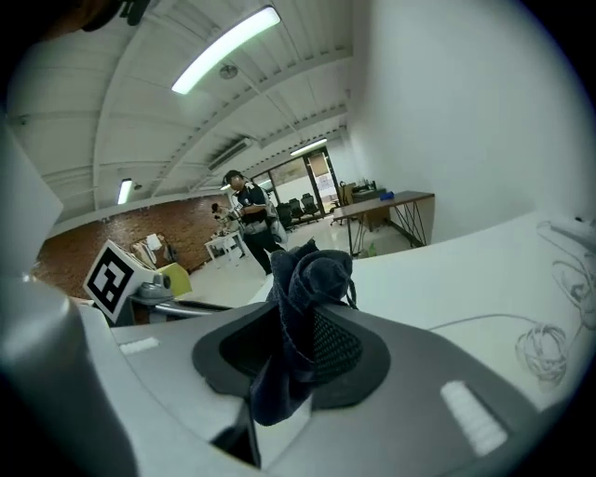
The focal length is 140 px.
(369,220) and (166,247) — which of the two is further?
(166,247)

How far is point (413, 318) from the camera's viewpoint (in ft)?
0.603

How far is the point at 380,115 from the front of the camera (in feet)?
4.550

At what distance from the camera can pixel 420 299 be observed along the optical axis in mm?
210

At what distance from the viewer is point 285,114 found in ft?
8.315

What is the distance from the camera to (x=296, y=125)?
3.055 m

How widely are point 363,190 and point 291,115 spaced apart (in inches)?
92.65

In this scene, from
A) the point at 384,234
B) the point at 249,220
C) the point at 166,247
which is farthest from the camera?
the point at 166,247

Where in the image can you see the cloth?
(312, 275)

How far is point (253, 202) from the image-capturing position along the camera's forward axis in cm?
162.4

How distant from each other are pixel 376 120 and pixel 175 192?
5569 mm

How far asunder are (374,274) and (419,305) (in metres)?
0.152

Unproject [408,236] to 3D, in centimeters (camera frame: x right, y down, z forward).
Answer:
(161.6, 2.8, 170.9)

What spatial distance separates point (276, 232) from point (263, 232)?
0.171 meters

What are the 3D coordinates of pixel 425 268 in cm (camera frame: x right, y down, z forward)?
(32.8, 8.7, 27.8)

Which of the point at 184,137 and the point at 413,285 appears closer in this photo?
the point at 413,285

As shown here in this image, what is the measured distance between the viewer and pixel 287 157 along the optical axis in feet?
14.499

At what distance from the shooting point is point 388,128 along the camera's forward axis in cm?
133.6
